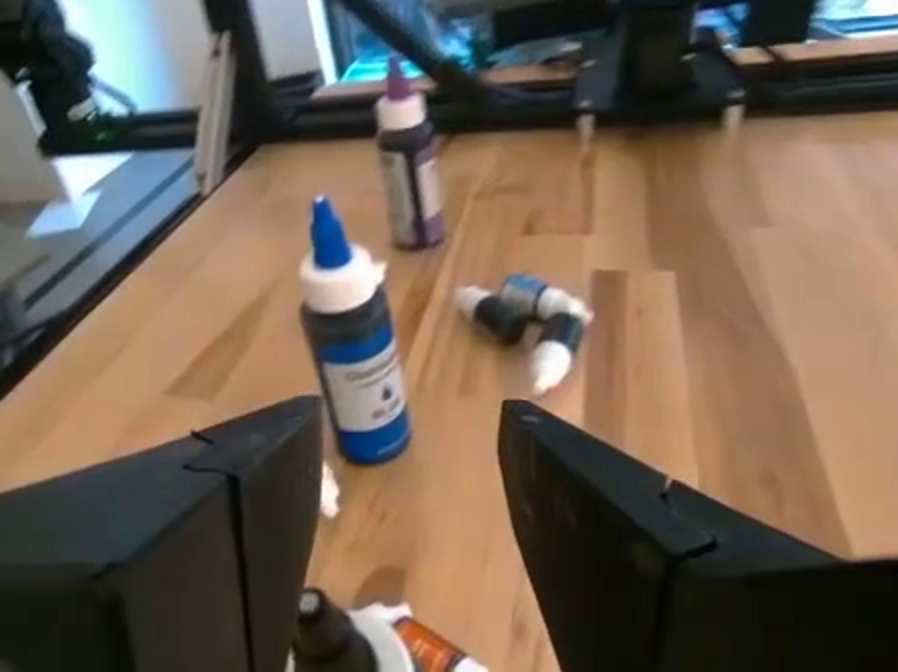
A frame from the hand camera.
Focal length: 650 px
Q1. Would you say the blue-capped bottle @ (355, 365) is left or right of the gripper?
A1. Left

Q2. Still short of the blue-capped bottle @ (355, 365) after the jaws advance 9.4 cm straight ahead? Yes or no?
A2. Yes

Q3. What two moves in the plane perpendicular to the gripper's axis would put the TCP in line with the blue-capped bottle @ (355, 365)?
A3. 1.2 cm to the left, then 5.0 cm down

